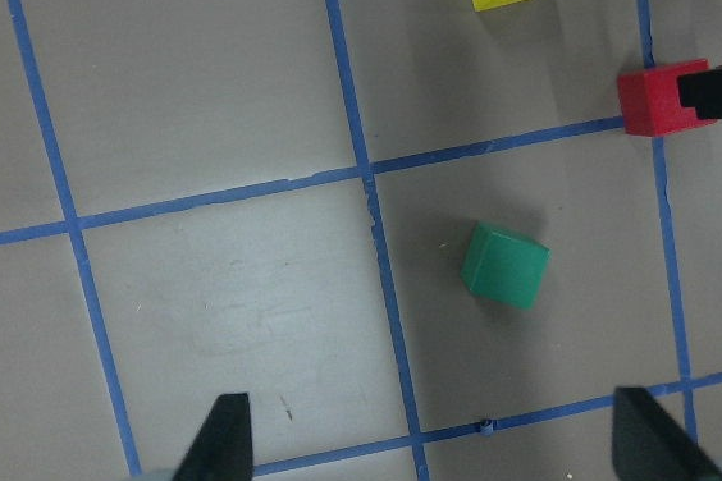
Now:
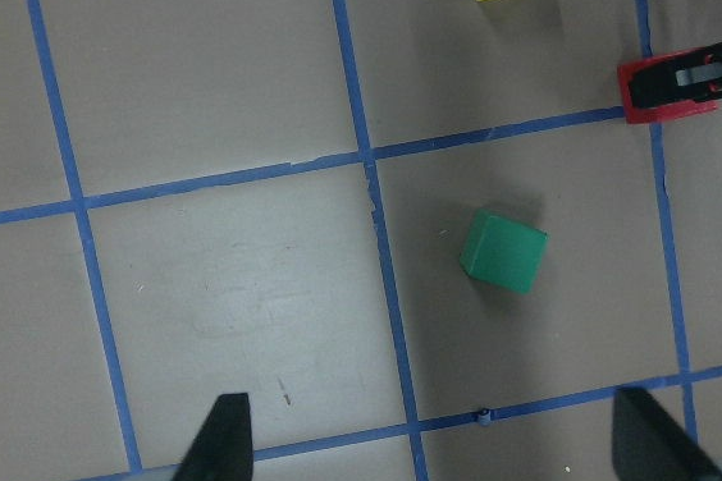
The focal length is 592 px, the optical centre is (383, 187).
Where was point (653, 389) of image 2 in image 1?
[655, 395]
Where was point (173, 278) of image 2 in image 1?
[171, 297]
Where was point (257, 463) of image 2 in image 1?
[260, 475]
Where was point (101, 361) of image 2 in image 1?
[101, 381]
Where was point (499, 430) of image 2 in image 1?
[502, 440]
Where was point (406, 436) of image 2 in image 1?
[409, 448]
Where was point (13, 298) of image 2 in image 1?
[9, 320]
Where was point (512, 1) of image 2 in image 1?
[512, 11]
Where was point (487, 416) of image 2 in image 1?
[489, 426]
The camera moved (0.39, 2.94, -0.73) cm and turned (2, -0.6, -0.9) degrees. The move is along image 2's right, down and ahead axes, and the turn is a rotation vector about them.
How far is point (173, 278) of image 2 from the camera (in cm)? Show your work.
Match in image 1: (171, 297)
Lens distortion: small
Corrected for the turn = (171, 297) rotated by (-2, 0.6, 0.9) degrees = (175, 315)
Parallax in y = 315 - 278 = 37 px
Pixels from centre = 315 - 187 = 128 px
Depth = (focal length * move down - pixels from centre * move ahead) / parallax = (592 * 2.94 - 128 * (-0.73)) / 37 = (1740.48 - (-93.44)) / 37 = 1833.92 / 37 = 49.6 cm
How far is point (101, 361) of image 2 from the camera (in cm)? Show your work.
Match in image 1: (101, 381)
Lens distortion: small
Corrected for the turn = (101, 381) rotated by (-2, 0.6, 0.9) degrees = (102, 399)
Parallax in y = 399 - 361 = 38 px
Pixels from centre = 399 - 187 = 212 px
Depth = (focal length * move down - pixels from centre * move ahead) / parallax = (592 * 2.94 - 212 * (-0.73)) / 38 = (1740.48 - (-154.76)) / 38 = 1895.24 / 38 = 49.9 cm
